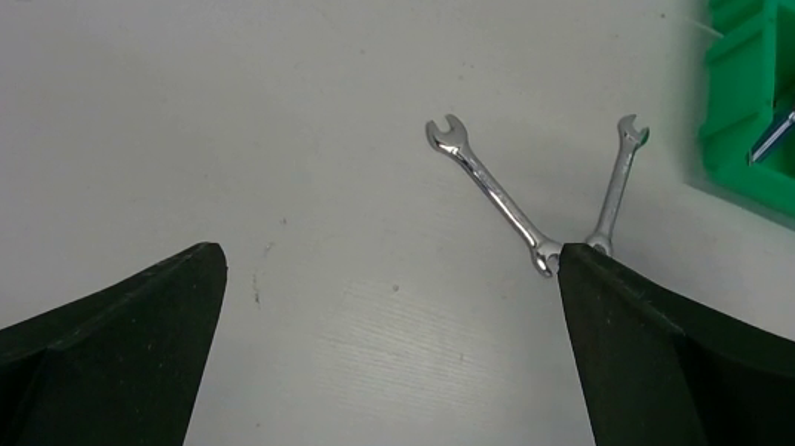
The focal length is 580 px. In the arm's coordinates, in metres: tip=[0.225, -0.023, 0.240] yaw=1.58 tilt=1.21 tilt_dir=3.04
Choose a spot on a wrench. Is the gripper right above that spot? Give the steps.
Wrench: at (632, 138)
Going straight down, the gripper lands at: (295, 330)
Error right in the picture ≈ 0.288 m
Error up in the picture ≈ 0.172 m
Picture right, in the arm's axes = (cos(yaw), sin(yaw)) = (cos(1.58), sin(1.58)) = (-0.009, 1.000)
Picture up, in the arm's axes = (-sin(yaw), cos(yaw)) = (-1.000, -0.009)
Move = error right × picture right + error up × picture up = 0.288 × (-0.009, 1.000) + 0.172 × (-1.000, -0.009) = (-0.175, 0.286) m
New position = tip + move = (0.225, -0.023) + (-0.175, 0.286) = (0.050, 0.263) m
Length of the move = √((-0.175)² + 0.286²) = 0.335 m
Lined up (within 0.02 m)? 0.335 ≥ 0.02, so no
